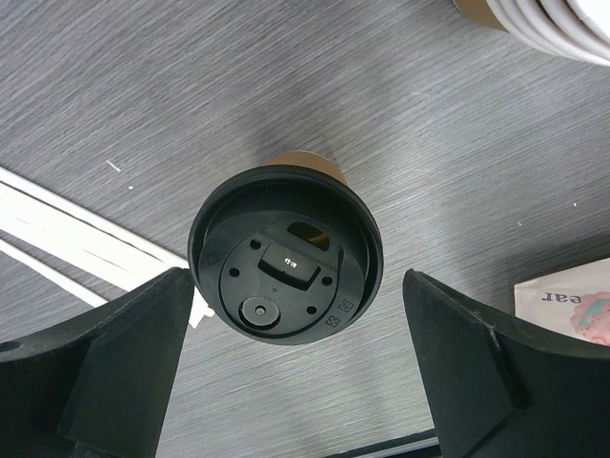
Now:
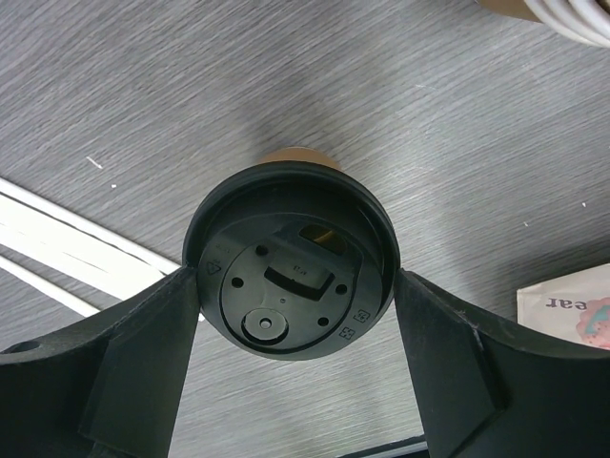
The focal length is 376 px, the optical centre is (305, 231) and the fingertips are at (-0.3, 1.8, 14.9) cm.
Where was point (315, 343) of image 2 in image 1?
[305, 330]
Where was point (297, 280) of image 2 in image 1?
[288, 272]
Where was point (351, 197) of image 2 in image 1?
[337, 198]
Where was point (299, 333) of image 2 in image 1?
[290, 320]
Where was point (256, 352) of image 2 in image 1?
[253, 336]
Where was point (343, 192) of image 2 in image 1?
[329, 193]
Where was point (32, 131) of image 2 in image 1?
[58, 137]
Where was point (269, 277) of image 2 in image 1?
[262, 268]
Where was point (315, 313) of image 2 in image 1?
[303, 302]
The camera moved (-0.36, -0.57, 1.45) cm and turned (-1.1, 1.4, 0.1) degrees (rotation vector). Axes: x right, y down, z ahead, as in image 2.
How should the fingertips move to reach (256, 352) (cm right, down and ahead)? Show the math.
In image 1: (253, 336)
Lens distortion: small
Without the rotation = (253, 336) rotated by (1.1, -1.4, -0.1) degrees = (244, 329)
Parallax in y = 329 - 352 = -23 px
Pixels from centre = 329 - 231 = 98 px
Depth = (focal length * move down - pixels from centre * move ahead) / parallax = (376 * (-0.57) - 98 * 1.45) / (-23) = (-214.32 - 142.1) / (-23) = -356.42 / (-23) = 15.5 cm
Right of the camera = (x - centre x) * depth / focal length = (256 - 305) * 15.5 / 376 = -2.0 cm
Down from the camera = (y - centre y) * depth / focal length = (352 - 231) * 15.5 / 376 = 5.0 cm
Offset = (right, down, depth) - fingertips = (-2.0, 5.0, 15.5) - (-0.3, 1.8, 14.9) = (-1.7, 3.2, 0.6) cm
Between the fingers? no
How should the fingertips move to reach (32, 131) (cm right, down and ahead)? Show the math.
In image 1: (58, 137)
Lens distortion: small
Without the rotation = (58, 137) rotated by (1.1, -1.4, -0.1) degrees = (43, 128)
Parallax in x = 43 - 32 = 11 px
Pixels from centre = 43 - 305 = -262 px
Depth = (focal length * move right - pixels from centre * move ahead) / parallax = (376 * (-0.36) - (-262) * 1.45) / 11 = (-135.36 - (-379.9)) / 11 = 244.54 / 11 = 22.2 cm
Right of the camera: about -16.4 cm
Down from the camera: about -6.0 cm
Offset = (right, down, depth) - fingertips = (-16.4, -6.0, 22.2) - (-0.3, 1.8, 14.9) = (-16.1, -7.8, 7.3) cm
Between the fingers? no
